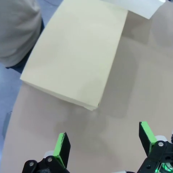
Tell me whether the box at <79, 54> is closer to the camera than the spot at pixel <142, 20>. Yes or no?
Yes
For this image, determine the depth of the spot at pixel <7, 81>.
137.1 cm
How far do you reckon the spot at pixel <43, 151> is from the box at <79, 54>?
33.6 cm
